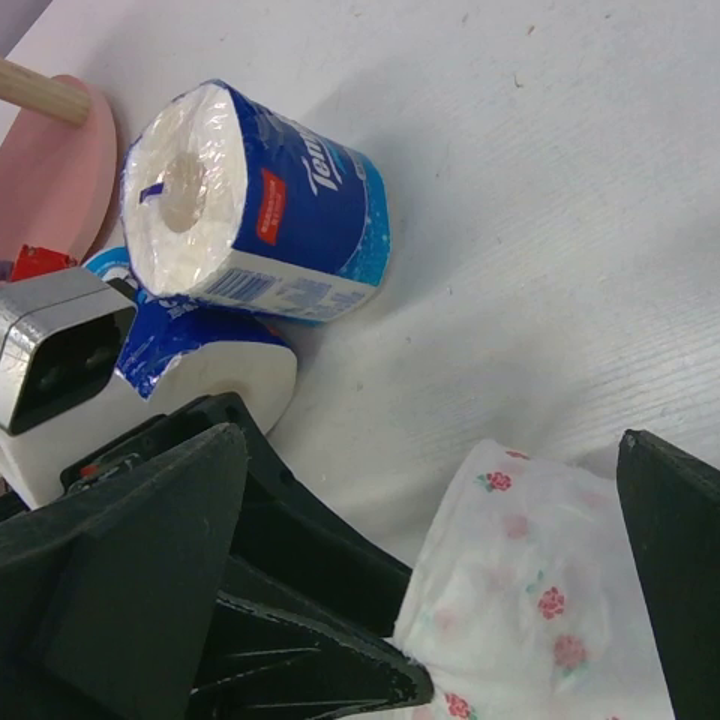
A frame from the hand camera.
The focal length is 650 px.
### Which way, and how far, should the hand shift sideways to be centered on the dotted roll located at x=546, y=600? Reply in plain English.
The horizontal offset in the image from the tool tip to the dotted roll located at x=546, y=600 is 3.6 centimeters right.

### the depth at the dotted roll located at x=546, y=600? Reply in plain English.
Seen from the camera, the dotted roll located at x=546, y=600 lies at a depth of 20.4 centimeters.

